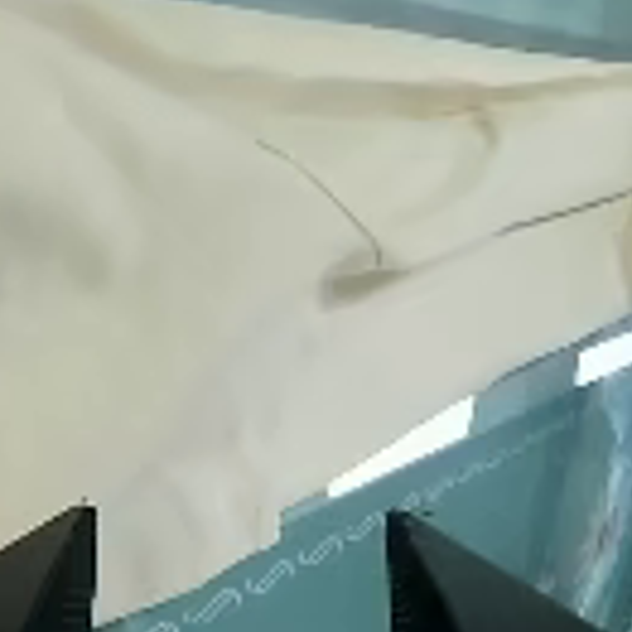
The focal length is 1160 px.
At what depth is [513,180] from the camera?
0.484 meters

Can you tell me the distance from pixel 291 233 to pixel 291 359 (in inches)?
1.70

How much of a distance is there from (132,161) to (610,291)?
0.393m

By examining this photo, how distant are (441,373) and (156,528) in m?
0.183

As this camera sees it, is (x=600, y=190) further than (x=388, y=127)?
Yes

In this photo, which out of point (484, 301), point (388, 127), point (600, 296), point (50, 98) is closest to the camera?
point (50, 98)

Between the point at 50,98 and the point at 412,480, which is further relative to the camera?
the point at 412,480

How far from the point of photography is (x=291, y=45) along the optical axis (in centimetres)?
33.8

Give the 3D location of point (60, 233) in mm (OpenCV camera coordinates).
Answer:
(-61, -20, 274)

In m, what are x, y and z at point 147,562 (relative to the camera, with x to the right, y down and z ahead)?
(-0.049, 0.072, 0.335)

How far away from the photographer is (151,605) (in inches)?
13.45

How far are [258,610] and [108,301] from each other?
0.496 feet

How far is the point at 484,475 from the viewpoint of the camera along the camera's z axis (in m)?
0.554

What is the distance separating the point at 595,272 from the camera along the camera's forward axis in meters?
0.601

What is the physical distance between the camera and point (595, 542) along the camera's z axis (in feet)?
2.464

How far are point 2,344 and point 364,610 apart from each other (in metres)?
0.252

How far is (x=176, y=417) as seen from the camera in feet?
1.085

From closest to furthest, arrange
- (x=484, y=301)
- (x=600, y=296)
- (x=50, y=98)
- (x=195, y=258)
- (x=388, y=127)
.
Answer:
(x=50, y=98)
(x=195, y=258)
(x=388, y=127)
(x=484, y=301)
(x=600, y=296)

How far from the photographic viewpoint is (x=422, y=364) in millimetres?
466

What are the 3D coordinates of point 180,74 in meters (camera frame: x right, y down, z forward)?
(-0.035, -0.062, 0.299)

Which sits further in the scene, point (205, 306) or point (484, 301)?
point (484, 301)

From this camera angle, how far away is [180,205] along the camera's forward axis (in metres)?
0.311

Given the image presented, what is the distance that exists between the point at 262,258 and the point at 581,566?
0.463 metres
